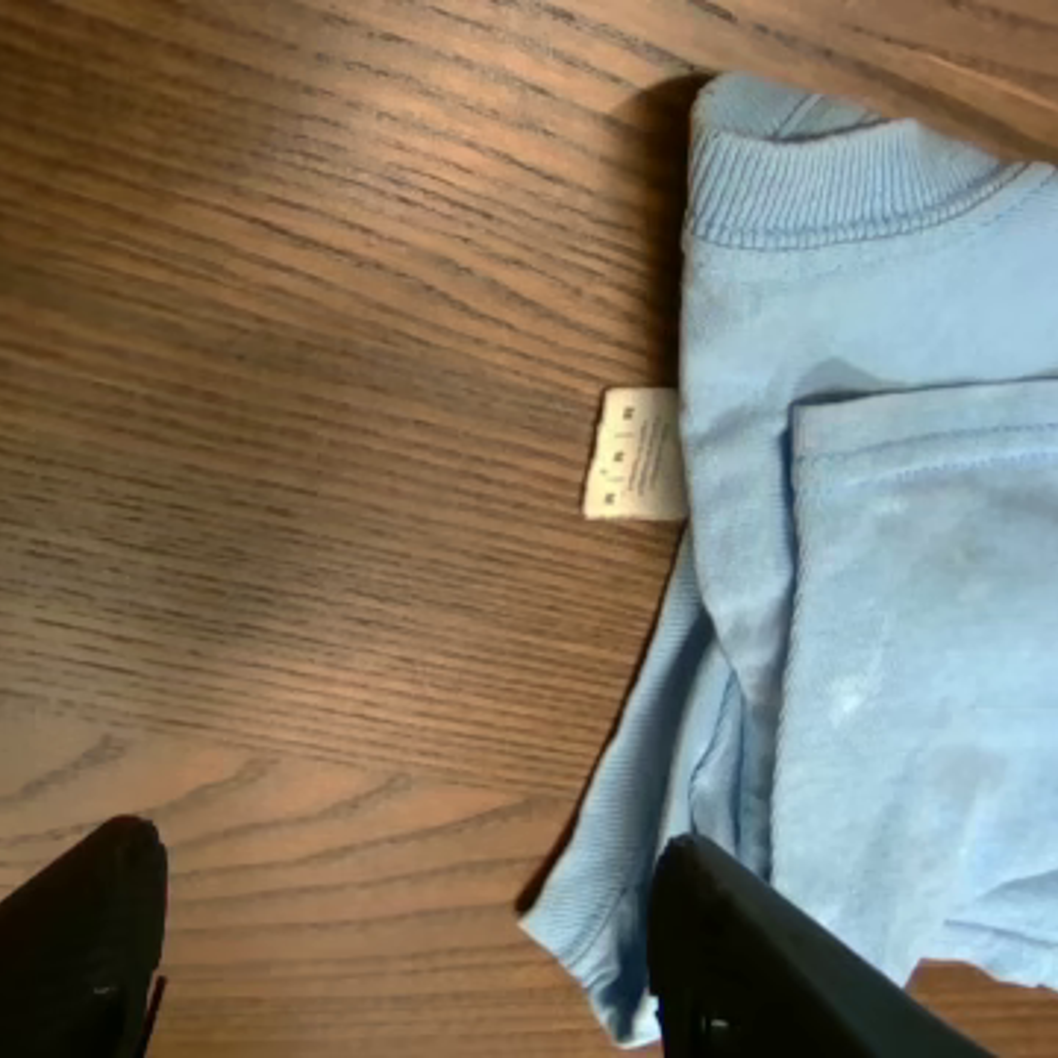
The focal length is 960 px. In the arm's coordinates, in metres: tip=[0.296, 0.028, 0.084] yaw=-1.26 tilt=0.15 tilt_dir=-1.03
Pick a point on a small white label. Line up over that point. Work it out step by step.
Small white label: at (636, 471)
Going straight down, the gripper lands at: (338, 507)
Offset right in the image ~ 0.058 m
Offset up in the image ~ 0.004 m
Image right, in the arm's axes = (cos(yaw), sin(yaw)) = (cos(-1.26), sin(-1.26)) = (0.306, -0.952)
Image up, in the arm's axes = (-sin(yaw), cos(yaw)) = (0.952, 0.306)
Move = offset right * image right + offset up * image up = 0.058 * (0.306, -0.952) + 0.004 * (0.952, 0.306) = (0.022, -0.054) m
Goal = tip + move = (0.296, 0.028) + (0.022, -0.054) = (0.318, -0.026) m
Distance to move = sqrt(0.022**2 + (-0.054)**2) = 0.058 m
Lined up before the move (within 0.02 m)? 0.058 >= 0.02, so no
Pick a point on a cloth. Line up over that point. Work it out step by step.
Cloth: at (988, 706)
Going straight down, the gripper lands at: (338, 507)
Offset right in the image ~ 0.132 m
Offset up in the image ~ -0.043 m
Image right, in the arm's axes = (cos(yaw), sin(yaw)) = (cos(-1.26), sin(-1.26)) = (0.306, -0.952)
Image up, in the arm's axes = (-sin(yaw), cos(yaw)) = (0.952, 0.306)
Move = offset right * image right + offset up * image up = 0.132 * (0.306, -0.952) + (-0.043) * (0.952, 0.306) = (-0.001, -0.139) m
Goal = tip + move = (0.296, 0.028) + (-0.001, -0.139) = (0.295, -0.111) m
Distance to move = sqrt((-0.001)**2 + (-0.139)**2) = 0.139 m
Lined up before the move (within 0.02 m)? 0.139 >= 0.02, so no
